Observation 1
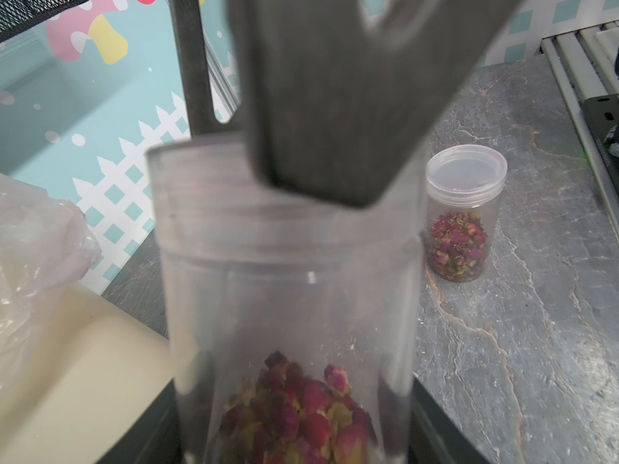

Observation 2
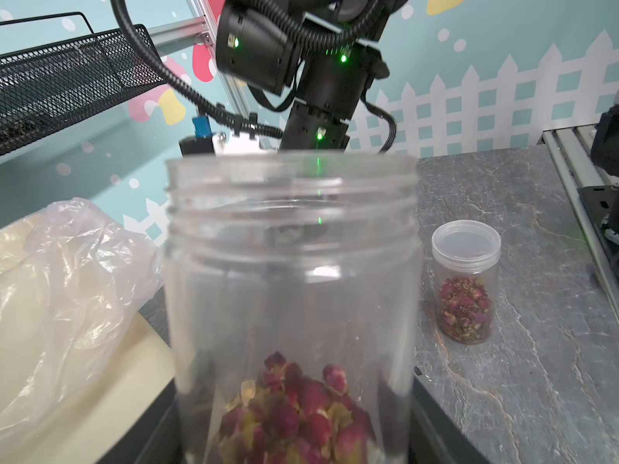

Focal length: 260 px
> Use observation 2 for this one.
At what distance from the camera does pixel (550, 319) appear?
Roughly 29.1 cm.
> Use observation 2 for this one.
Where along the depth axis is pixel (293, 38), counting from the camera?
The camera is 18.8 cm from pixel (293, 38).
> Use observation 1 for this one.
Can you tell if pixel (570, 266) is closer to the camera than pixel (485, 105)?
Yes
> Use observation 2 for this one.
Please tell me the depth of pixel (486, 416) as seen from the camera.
24.7 cm from the camera.
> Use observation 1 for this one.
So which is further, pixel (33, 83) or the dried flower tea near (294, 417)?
Pixel (33, 83), by depth.
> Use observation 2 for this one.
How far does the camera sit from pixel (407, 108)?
62.7 cm, roughly.
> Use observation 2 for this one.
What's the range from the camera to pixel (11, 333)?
That's 11.7 cm.
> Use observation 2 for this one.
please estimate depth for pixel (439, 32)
It's 51.8 cm away.
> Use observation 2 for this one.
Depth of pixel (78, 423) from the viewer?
Maybe 16.0 cm.
